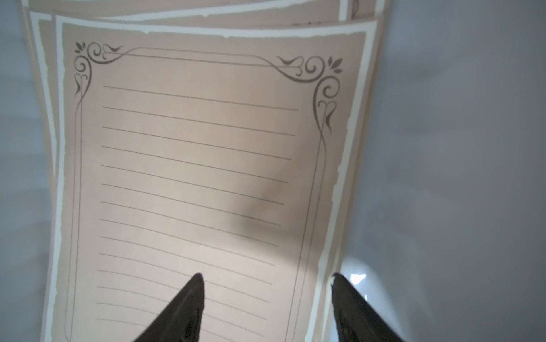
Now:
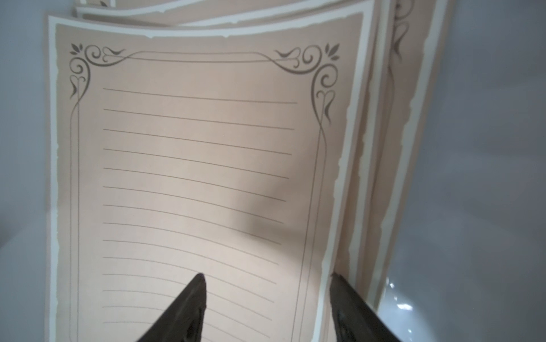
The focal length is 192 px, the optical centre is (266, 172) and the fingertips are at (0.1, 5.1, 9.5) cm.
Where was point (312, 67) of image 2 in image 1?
[315, 77]
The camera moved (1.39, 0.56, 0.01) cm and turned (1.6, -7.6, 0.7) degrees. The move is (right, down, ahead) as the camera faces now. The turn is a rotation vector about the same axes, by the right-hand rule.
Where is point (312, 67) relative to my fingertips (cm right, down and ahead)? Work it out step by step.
Match in image 1: (315, 77)
Lens distortion: small
With the camera's turn undone = (315, 77) rotated by (-1.6, 7.6, -0.7) degrees = (341, 79)
Disparity in x = 341 - 312 = 29 px
Pixels from centre = 341 - 266 = 75 px
Depth = (focal length * move right - pixels from centre * move ahead) / disparity = (192 * 1.39 - 75 * 0.01) / 29 = (266.88 - 0.75) / 29 = 266.13 / 29 = 9.2 cm
Right of the camera ≈ 2.2 cm
Down from the camera ≈ -4.6 cm
From the fingertips = (right, down, depth) - fingertips = (2.2, -4.6, 9.2) - (0.1, 5.1, 9.5) = (2.1, -9.7, -0.3) cm
If I closed now, would that point be between the fingertips? no
